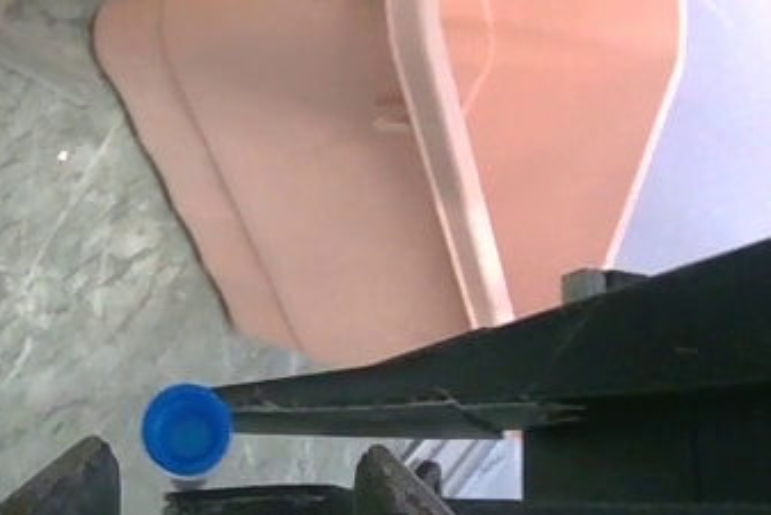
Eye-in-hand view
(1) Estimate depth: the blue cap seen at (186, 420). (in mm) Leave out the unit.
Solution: 141
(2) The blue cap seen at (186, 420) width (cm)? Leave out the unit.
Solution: 1.3
